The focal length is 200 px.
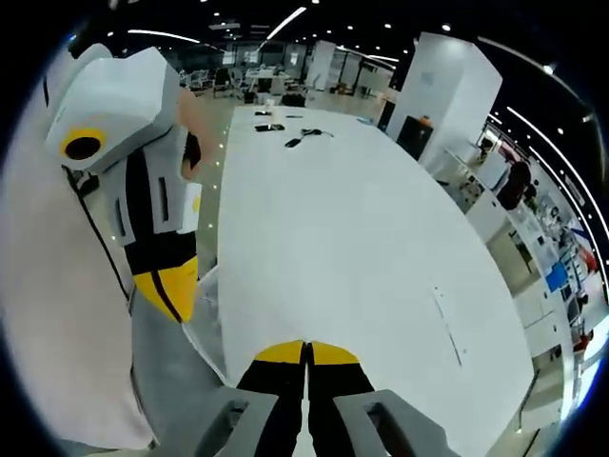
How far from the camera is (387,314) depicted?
441 mm

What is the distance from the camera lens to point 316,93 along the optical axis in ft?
15.804

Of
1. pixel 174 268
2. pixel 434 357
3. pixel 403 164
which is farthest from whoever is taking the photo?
pixel 403 164

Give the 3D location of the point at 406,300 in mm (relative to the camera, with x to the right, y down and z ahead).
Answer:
(270, 150, 474)

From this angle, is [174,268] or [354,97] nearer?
[174,268]

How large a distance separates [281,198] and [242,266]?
268 millimetres

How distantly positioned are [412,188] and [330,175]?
17.41 inches

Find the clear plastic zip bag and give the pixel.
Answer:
(204,328)

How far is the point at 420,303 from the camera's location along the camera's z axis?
47.5cm

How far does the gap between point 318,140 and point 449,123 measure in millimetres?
2275

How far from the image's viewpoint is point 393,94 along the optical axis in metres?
2.646

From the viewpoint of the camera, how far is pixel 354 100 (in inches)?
195.42

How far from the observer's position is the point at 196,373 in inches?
10.08

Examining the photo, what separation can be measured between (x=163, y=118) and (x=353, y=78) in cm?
706.8

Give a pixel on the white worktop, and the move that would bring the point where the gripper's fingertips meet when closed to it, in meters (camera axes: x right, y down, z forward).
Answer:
(362, 248), offset (0.150, -0.045, 0.429)

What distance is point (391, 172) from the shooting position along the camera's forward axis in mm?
910

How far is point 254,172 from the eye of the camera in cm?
68.8

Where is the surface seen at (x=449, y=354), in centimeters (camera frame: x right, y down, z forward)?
(39.6, 30.3, 38.5)

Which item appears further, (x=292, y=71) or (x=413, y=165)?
(x=292, y=71)
